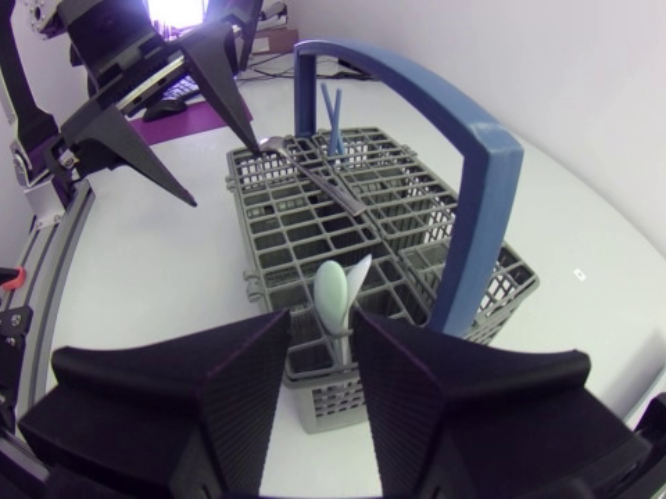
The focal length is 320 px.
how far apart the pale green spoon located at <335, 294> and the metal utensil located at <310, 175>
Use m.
0.119 m.

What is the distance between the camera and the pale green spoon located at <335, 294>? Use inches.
4.9 in.

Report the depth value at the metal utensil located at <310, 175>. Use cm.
21.8 cm.

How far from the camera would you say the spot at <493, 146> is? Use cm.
7.6 cm.

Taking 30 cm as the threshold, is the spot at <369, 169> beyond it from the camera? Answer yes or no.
No.

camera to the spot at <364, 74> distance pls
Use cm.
92.8 cm.

